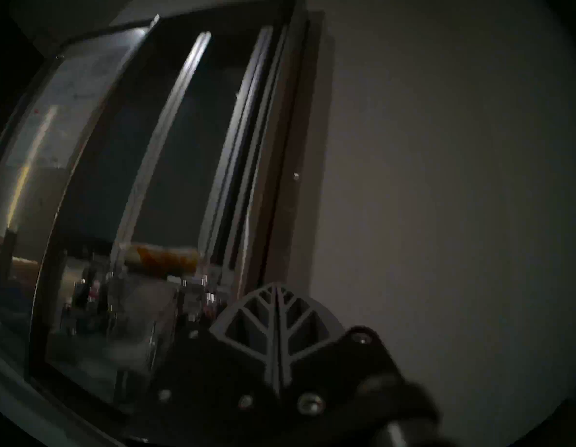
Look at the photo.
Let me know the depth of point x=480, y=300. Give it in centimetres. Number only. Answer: 21.9
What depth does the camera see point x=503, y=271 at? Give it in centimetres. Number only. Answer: 22.3
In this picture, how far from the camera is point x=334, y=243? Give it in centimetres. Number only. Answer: 25.4
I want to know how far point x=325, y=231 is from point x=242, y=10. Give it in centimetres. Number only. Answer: 41.2
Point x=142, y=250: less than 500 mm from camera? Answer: Yep
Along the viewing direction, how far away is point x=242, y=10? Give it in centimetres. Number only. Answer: 35.6
